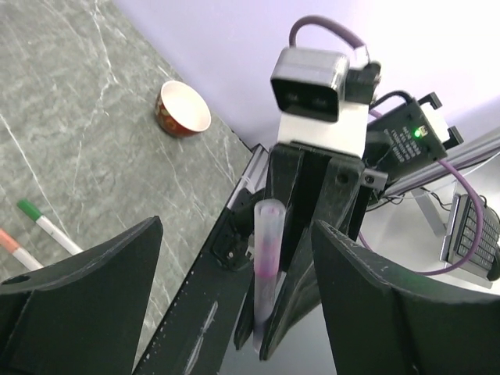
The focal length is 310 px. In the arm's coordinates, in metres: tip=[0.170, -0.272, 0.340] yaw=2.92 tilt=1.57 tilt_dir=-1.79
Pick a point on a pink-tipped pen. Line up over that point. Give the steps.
Pink-tipped pen: pixel (12, 247)
Going straight down, the gripper lands at: (236, 225)
Gap right in the picture ≈ -0.073 m
Gap up in the picture ≈ 0.087 m, after correcting for the viewing angle (in raw pixels, the point is below the landing spot)
Picture right, in the arm's axes = (cos(yaw), sin(yaw)) = (cos(2.92), sin(2.92)) = (-0.976, 0.220)
Picture up, in the arm's axes = (-sin(yaw), cos(yaw)) = (-0.220, -0.976)
Move = gap right × picture right + gap up × picture up = -0.073 × (-0.976, 0.220) + 0.087 × (-0.220, -0.976) = (0.052, -0.101) m
New position = tip + move = (0.170, -0.272) + (0.052, -0.101) = (0.222, -0.373) m
Length of the move = √(0.052² + (-0.101)²) = 0.114 m
Already lined up (within 0.02 m)? 0.114 ≥ 0.02, so no
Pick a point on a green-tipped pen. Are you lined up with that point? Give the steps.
Green-tipped pen: pixel (47, 226)
Going straight down, the gripper lands at: (236, 225)
Gap right in the picture ≈ -0.051 m
Gap up in the picture ≈ 0.123 m
Picture right, in the arm's axes = (cos(yaw), sin(yaw)) = (cos(2.92), sin(2.92)) = (-0.976, 0.220)
Picture up, in the arm's axes = (-sin(yaw), cos(yaw)) = (-0.220, -0.976)
Move = gap right × picture right + gap up × picture up = -0.051 × (-0.976, 0.220) + 0.123 × (-0.220, -0.976) = (0.023, -0.131) m
New position = tip + move = (0.170, -0.272) + (0.023, -0.131) = (0.193, -0.403) m
Length of the move = √(0.023² + (-0.131)²) = 0.133 m
Lined up (within 0.02 m)? 0.133 ≥ 0.02, so no
